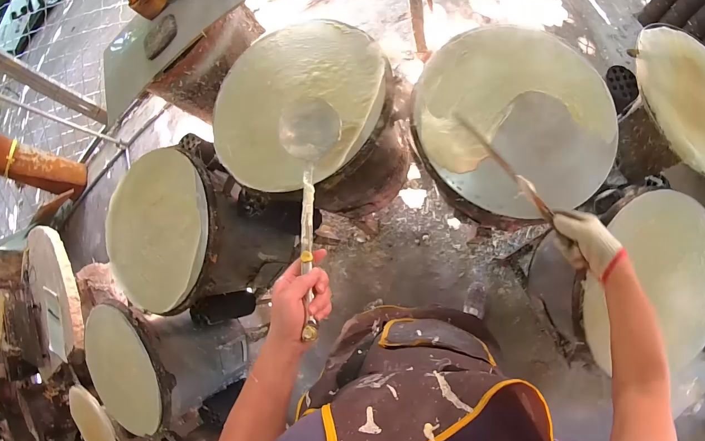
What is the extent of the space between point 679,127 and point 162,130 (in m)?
2.376

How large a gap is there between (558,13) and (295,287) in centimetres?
191.8

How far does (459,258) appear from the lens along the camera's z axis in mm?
1329

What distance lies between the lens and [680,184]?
1194 millimetres

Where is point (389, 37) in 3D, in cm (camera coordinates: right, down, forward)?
(15.9, -90.3, 151.7)

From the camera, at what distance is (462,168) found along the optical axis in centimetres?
55.4

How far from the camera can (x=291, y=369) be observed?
396 mm

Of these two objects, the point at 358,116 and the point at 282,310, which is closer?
the point at 282,310

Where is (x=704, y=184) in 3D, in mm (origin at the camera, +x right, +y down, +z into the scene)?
(1926, -205, 1123)

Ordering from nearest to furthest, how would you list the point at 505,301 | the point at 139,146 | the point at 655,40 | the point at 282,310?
the point at 282,310
the point at 655,40
the point at 505,301
the point at 139,146

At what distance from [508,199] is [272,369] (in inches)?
17.96

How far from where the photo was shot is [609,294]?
38.1 centimetres

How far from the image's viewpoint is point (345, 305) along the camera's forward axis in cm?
139.2

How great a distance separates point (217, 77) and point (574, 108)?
854mm

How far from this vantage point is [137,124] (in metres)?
1.956

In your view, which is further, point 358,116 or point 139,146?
point 139,146

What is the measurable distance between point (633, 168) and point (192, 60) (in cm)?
124.4

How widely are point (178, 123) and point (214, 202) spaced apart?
4.543 feet

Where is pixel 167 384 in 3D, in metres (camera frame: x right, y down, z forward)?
(-0.497, 0.416, 0.726)

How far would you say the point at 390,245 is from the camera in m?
1.424

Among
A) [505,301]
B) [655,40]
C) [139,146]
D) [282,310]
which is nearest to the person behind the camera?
[282,310]

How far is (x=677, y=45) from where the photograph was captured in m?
0.439
